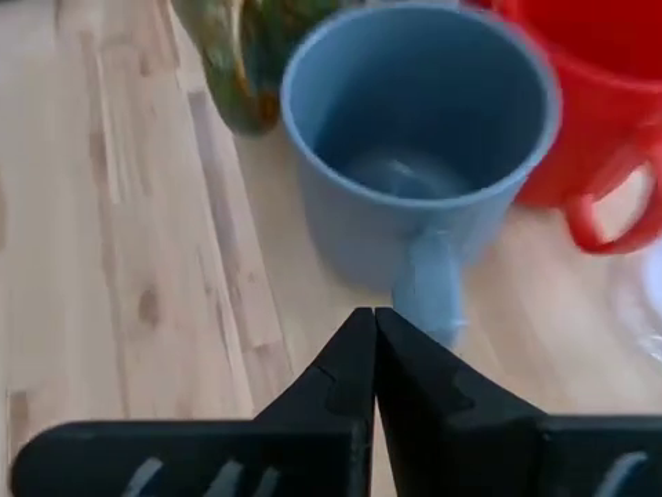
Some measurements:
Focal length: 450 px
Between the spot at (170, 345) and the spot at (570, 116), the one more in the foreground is the spot at (570, 116).
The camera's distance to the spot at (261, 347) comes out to 345 mm.
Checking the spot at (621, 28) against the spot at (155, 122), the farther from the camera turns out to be the spot at (155, 122).
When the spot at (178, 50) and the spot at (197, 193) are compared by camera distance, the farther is the spot at (178, 50).
